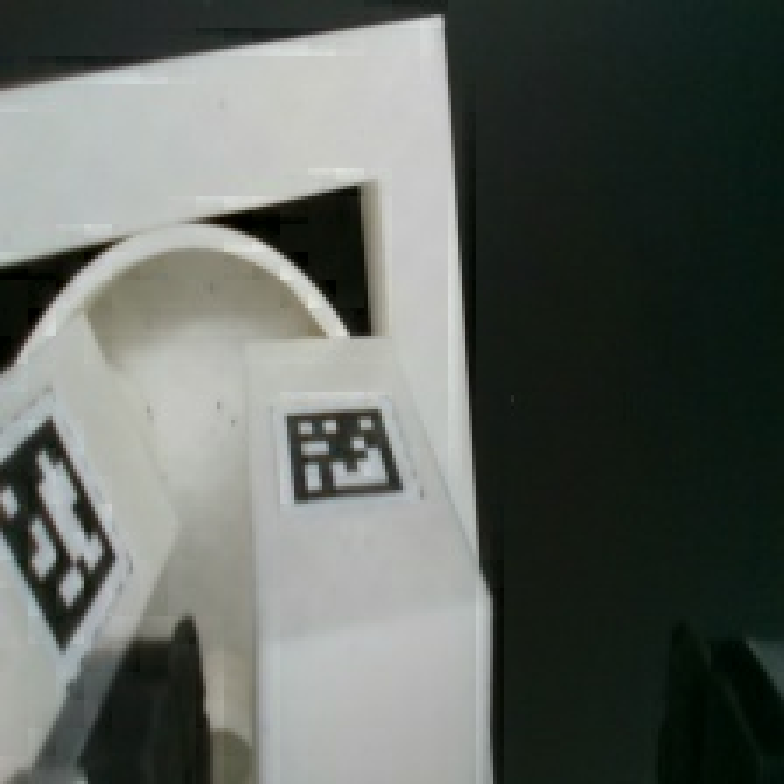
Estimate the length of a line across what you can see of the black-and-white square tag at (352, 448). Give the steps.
Real size ≈ 2.4 cm
Endpoints: (282, 453), (400, 445)
Size in the image = √((400 − 282)² + (453 − 445)²) = 118 px
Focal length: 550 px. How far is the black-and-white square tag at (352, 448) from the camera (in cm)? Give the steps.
Distance = focal length × real size ÷ size in the image = 550 × 2.4 ÷ 118 = 11.2 cm
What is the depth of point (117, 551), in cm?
11.2
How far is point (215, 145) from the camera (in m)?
0.127
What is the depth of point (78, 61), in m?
0.146
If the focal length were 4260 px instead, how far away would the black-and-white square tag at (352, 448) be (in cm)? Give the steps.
Distance = focal length × real size ÷ size in the image = 4260 × 2.4 ÷ 118 = 86.6 cm
